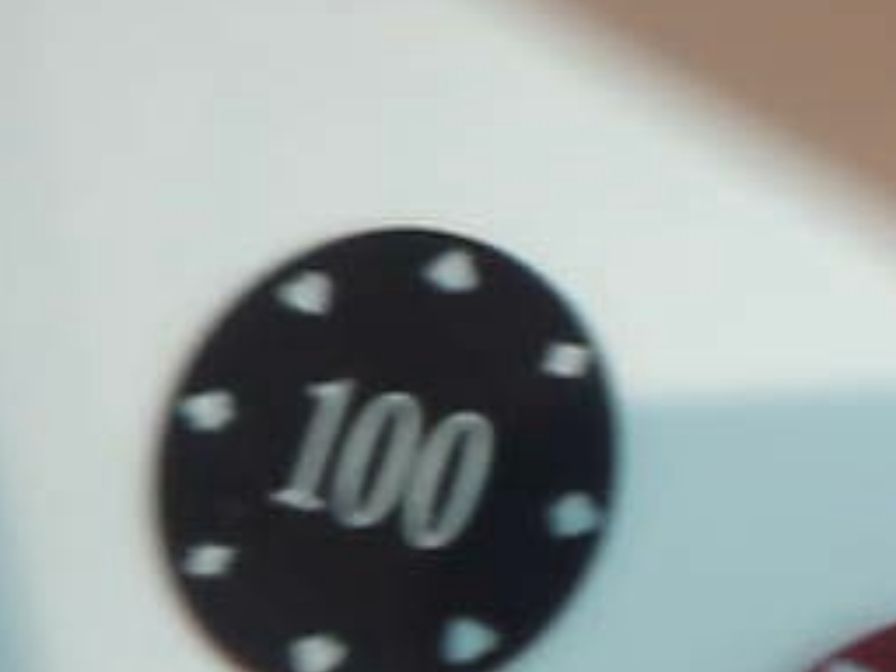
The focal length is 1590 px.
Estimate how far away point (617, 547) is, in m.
0.122
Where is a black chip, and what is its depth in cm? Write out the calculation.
Position in the image: (390, 425)
Endpoints: (157, 503), (610, 432)
Span in pixels = √((610 − 157)² + (503 − 432)²) = 459 px
Actual span ≈ 3.8 cm
Depth = focal length × actual span ÷ span in pixels = 1590 × 3.8 ÷ 459 = 13.2 cm
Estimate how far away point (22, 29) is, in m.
0.141
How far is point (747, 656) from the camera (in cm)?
11.8
